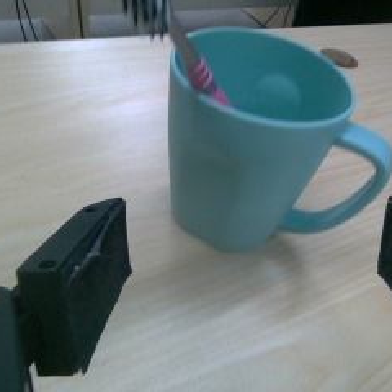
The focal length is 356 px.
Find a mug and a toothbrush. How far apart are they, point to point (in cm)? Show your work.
Mug: pixel (258, 139), depth ≈ 14.4 cm
Toothbrush: pixel (190, 56), depth ≈ 13.0 cm
Gap in the image plane ≈ 3.9 cm
Depth gap = 14.4 - 13.0 = 1.4 cm
Distance = sqrt(gap in the image plane^2 + depth gap^2) = sqrt(3.9^2 + 1.4^2) = 4.1 cm
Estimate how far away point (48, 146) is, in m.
0.24
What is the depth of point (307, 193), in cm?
26.1
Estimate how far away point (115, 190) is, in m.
0.23
